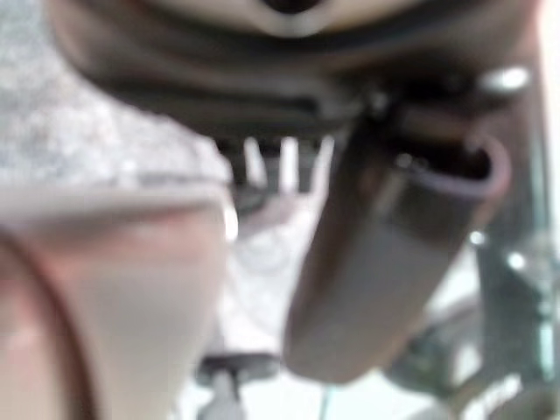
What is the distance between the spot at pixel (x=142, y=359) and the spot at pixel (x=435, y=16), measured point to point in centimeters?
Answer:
10.5 cm
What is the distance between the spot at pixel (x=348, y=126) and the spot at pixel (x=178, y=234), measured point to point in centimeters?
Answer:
7.2 cm
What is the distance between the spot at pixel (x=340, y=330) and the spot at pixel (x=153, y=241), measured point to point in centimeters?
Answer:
6.7 cm
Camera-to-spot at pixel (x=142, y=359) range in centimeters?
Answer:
7.7 cm
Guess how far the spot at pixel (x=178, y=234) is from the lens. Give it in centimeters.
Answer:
9.9 cm
